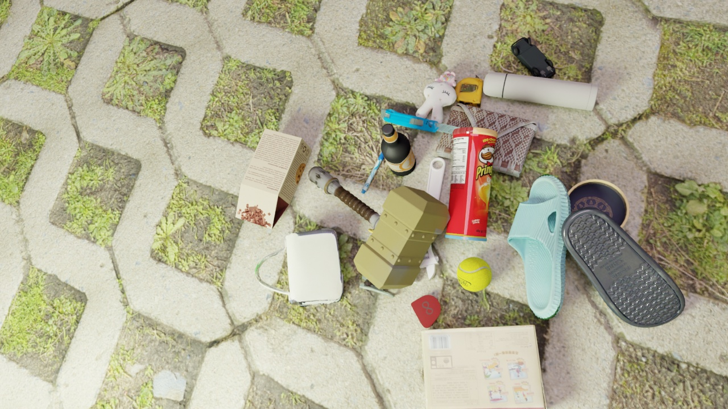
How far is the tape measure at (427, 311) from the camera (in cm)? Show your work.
Edges: (417, 299), (431, 326)
True span ≈ 6.1 cm
Span in the image = √((431 - 417)² + (326 - 299)²) = 30 px
Focal length ≈ 520 px
Depth = focal length × true span / span in the image = 520 × 6.1 / 30 = 105.7 cm
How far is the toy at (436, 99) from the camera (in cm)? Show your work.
Edges: (448, 70), (431, 119)
True span ≈ 11.4 cm
Span in the image = √((448 - 431)² + (119 - 70)²) = 52 px
Depth = focal length × true span / span in the image = 520 × 11.4 / 52 = 114.0 cm
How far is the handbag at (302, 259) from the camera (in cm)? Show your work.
Edges: (255, 272), (341, 272)
True span ≈ 17.8 cm
Span in the image = 341 - 255 = 86 px
Depth = focal length × true span / span in the image = 520 × 17.8 / 86 = 107.6 cm
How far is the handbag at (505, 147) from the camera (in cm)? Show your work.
Edges: (447, 122), (531, 145)
True span ≈ 18.1 cm
Span in the image = √((531 - 447)² + (145 - 122)²) = 87 px
Depth = focal length × true span / span in the image = 520 × 18.1 / 87 = 108.2 cm
